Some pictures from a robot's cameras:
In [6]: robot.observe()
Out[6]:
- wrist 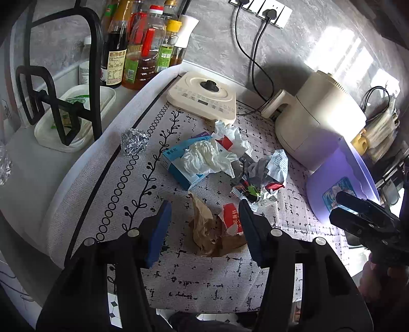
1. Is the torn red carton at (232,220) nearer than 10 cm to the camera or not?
no
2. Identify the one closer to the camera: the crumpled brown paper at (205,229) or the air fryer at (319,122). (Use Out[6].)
crumpled brown paper
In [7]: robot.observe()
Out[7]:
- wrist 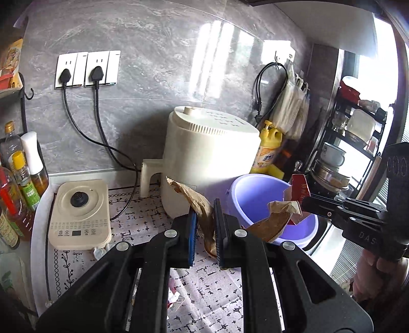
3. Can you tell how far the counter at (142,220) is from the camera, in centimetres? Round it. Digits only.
36
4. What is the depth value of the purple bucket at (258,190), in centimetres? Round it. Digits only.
35
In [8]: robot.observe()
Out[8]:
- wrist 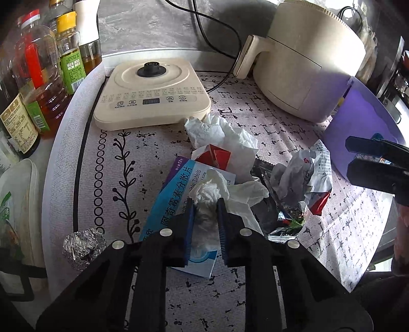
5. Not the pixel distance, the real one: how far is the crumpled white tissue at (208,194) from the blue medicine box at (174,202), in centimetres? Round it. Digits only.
3
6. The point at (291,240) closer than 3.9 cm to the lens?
no
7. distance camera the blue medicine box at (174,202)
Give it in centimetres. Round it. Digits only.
13
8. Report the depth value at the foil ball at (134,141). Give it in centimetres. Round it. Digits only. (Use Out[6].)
20
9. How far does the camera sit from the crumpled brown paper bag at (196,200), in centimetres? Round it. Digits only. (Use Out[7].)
12
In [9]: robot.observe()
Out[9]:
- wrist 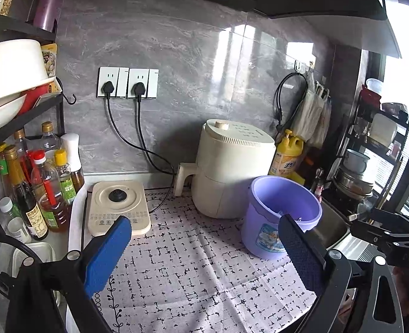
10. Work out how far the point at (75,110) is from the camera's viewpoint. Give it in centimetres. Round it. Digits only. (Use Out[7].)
28
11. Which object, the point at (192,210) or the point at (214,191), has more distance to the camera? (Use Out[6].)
point at (214,191)
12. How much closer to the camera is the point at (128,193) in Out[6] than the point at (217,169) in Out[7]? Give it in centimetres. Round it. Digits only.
12
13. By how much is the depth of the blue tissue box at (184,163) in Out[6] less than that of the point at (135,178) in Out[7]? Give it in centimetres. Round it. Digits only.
25
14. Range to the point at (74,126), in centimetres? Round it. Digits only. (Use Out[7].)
30
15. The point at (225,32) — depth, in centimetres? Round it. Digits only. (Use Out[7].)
36
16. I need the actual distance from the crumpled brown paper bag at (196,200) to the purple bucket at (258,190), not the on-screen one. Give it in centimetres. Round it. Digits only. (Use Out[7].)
27
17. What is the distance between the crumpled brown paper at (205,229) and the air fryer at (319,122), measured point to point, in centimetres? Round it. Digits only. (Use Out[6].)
36
